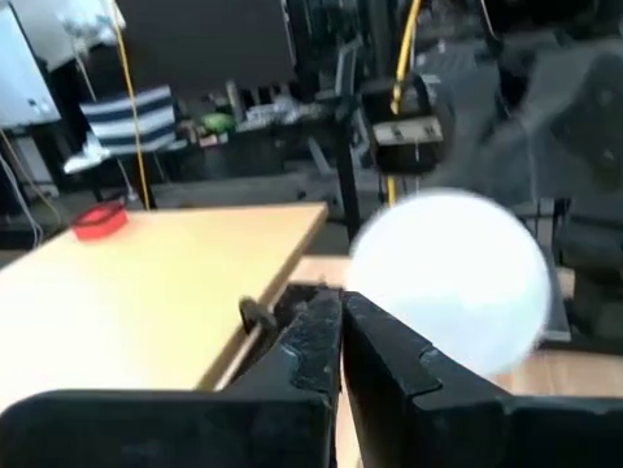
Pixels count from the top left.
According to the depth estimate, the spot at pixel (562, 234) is 41 cm from the camera.
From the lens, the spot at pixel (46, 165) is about 368 cm away.
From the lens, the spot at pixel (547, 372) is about 42 cm away.
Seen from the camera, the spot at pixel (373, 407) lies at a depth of 8 cm.
